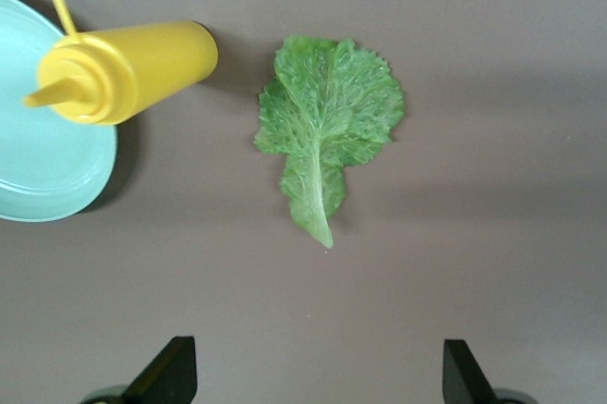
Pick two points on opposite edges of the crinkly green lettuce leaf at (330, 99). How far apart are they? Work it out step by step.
True span ≈ 13.6 cm
Endpoints: (281, 190), (360, 47)
Apparent span = sqrt((360 - 281)^2 + (190 - 47)^2) = 163 px
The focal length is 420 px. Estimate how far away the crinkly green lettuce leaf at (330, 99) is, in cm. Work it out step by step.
Depth = focal length * true span / apparent span = 420 * 13.6 / 163 = 35.0 cm
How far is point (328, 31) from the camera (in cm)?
33.3
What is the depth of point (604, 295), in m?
0.426
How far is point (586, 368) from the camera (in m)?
0.468
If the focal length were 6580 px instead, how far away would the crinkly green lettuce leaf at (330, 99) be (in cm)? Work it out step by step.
Depth = focal length * true span / apparent span = 6580 * 13.6 / 163 = 549.0 cm
